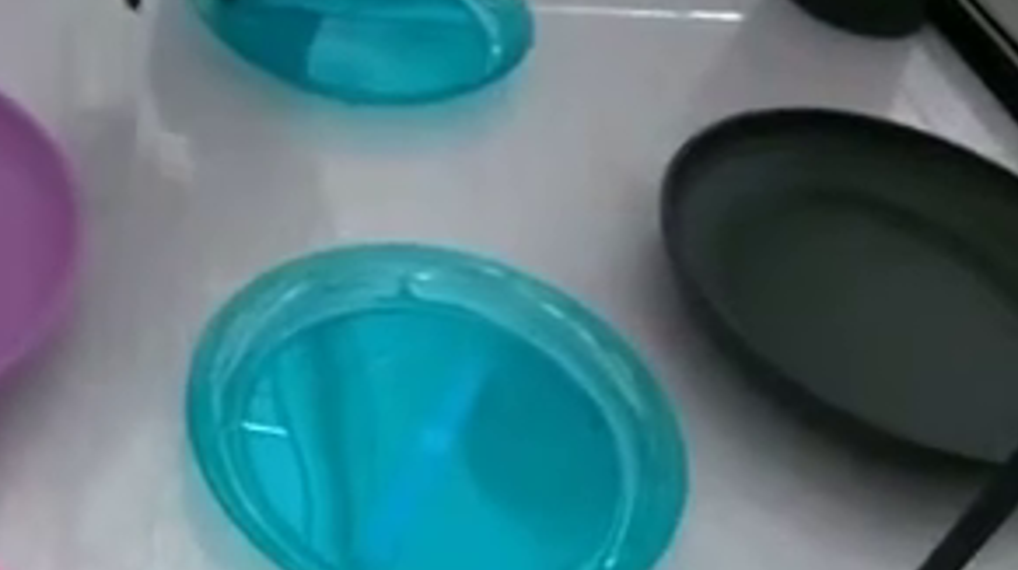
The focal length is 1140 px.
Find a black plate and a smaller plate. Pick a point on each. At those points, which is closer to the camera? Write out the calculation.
Black plate: at (907, 291), depth: about 44.3 cm
Smaller plate: at (435, 431), depth: about 36.1 cm
Comparison: 36.1 < 44.3
Closer to the camera: smaller plate
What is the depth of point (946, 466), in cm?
36.4
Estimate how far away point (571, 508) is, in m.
0.349
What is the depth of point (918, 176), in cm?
47.4
